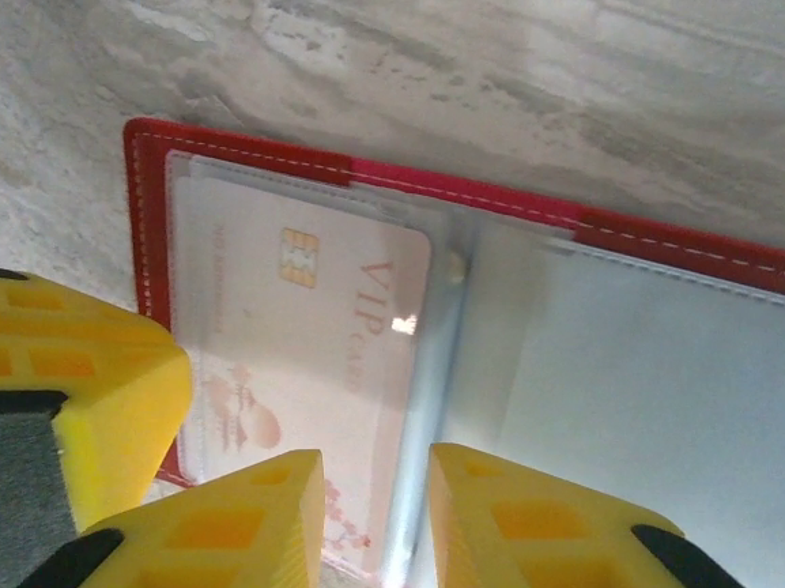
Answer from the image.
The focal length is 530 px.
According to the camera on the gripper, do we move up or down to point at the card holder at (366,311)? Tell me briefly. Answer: Up, in the image.
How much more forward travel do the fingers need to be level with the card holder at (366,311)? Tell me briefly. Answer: Close to 1.0 inches.
